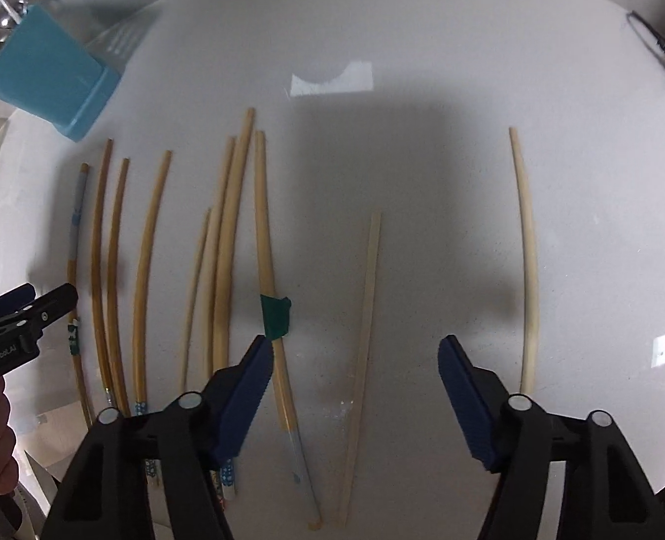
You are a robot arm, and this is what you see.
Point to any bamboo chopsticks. (x=144, y=265)
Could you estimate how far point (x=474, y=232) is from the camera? Its depth is about 13.9 centimetres.
